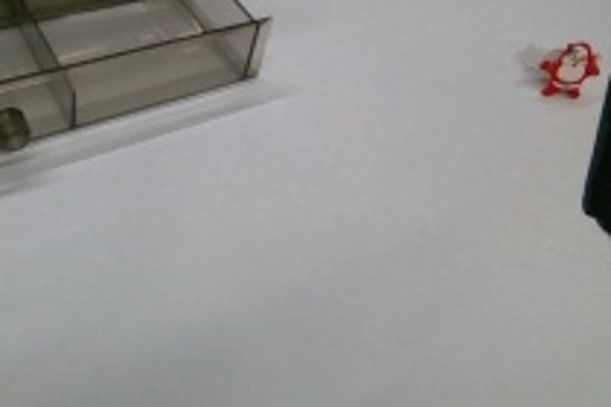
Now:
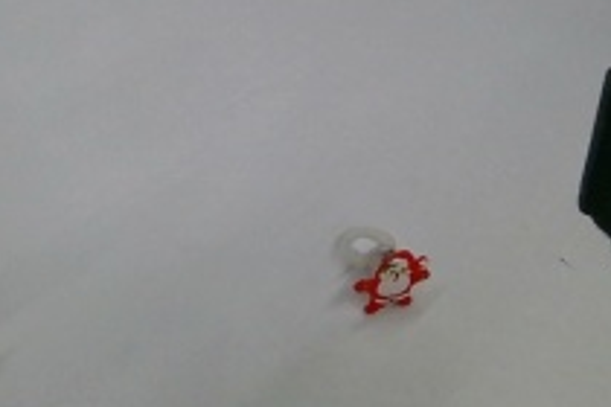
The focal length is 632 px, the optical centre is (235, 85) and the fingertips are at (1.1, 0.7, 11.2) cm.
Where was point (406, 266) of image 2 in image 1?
[584, 56]
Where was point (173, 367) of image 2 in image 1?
[397, 87]
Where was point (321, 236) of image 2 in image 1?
[504, 47]
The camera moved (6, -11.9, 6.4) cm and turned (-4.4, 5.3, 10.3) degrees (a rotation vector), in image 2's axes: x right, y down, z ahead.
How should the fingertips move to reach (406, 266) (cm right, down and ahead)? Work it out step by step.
Same point in image 1: (584, 56)
Lens distortion: small
Without the rotation = (584, 56) rotated by (4.4, -5.3, -10.3) degrees = (500, -45)
Disparity in y = -45 - 266 = -311 px
Pixels from centre = -45 - 85 = -130 px
Depth = (focal length · move down - pixels from centre · move ahead) / disparity = (632 · (-11.9) - (-130) · 6.4) / (-311) = (-7520.8 - (-832)) / (-311) = -6688.8 / (-311) = 21.5 cm
Right of the camera = (x - centre x) · depth / focal length = (406 - 235) · 21.5 / 632 = 5.8 cm
Down from the camera = (y - centre y) · depth / focal length = (266 - 85) · 21.5 / 632 = 6.2 cm
From the fingertips = (right, down, depth) - fingertips = (5.8, 6.2, 21.5) - (1.1, 0.7, 11.2) = (4.7, 5.5, 10.3) cm
Is that point where the fingertips would close? no
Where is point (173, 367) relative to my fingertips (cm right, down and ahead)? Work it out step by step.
Same point in image 1: (397, 87)
Lens distortion: small
Without the rotation = (397, 87) rotated by (4.4, -5.3, -10.3) degrees = (330, 16)
Disparity in y = 16 - 367 = -351 px
Pixels from centre = 16 - 85 = -69 px
Depth = (focal length · move down - pixels from centre · move ahead) / disparity = (632 · (-11.9) - (-69) · 6.4) / (-351) = (-7520.8 - (-441.6)) / (-351) = -7079.2 / (-351) = 20.2 cm
Right of the camera = (x - centre x) · depth / focal length = (173 - 235) · 20.2 / 632 = -2.0 cm
Down from the camera = (y - centre y) · depth / focal length = (367 - 85) · 20.2 / 632 = 9.0 cm
From the fingertips = (right, down, depth) - fingertips = (-2.0, 9.0, 20.2) - (1.1, 0.7, 11.2) = (-3.1, 8.3, 9.0) cm
Is that point where the fingertips would close? no
